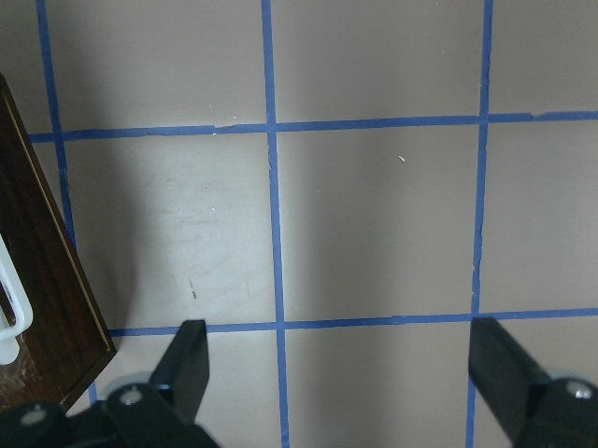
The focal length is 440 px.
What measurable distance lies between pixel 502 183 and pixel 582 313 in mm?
199

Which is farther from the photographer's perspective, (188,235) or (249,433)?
(249,433)

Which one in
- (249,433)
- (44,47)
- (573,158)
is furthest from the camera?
(249,433)

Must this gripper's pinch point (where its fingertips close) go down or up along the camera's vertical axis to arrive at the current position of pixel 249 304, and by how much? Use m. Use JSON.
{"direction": "down", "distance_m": 0.061}

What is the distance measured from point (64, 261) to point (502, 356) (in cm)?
48.0

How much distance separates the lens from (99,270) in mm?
514

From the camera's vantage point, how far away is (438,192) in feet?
1.661

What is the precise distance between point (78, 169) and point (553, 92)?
539 mm

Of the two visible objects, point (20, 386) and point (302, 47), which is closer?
point (20, 386)

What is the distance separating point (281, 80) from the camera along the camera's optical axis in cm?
47.8

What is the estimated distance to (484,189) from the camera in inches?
19.94

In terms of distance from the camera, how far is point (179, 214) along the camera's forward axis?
19.84 inches

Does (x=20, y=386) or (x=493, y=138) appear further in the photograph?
(x=493, y=138)

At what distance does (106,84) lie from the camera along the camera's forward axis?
1.555ft

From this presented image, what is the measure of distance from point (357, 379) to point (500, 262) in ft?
0.744

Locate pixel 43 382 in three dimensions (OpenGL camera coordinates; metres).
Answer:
(-0.241, -0.147, -0.399)

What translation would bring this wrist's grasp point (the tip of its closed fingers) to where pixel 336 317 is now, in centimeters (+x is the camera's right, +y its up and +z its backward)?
(2.5, -7.8, -37.4)

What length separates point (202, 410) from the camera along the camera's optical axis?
21.80 inches

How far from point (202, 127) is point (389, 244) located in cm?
25.2

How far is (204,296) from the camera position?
524 mm

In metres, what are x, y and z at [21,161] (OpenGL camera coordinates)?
(-0.299, 0.063, -0.457)

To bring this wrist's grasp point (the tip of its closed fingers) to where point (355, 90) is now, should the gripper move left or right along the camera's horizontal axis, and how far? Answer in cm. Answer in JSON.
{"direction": "right", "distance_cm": 4.2}

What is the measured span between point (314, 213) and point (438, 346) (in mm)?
230

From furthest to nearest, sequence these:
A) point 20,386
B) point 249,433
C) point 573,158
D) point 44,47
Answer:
point 249,433 > point 573,158 > point 44,47 > point 20,386

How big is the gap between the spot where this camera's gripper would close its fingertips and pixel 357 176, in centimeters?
35.6

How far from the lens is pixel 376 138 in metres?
0.492

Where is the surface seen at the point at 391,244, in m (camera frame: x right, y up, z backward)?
(0.100, -0.026, -0.517)
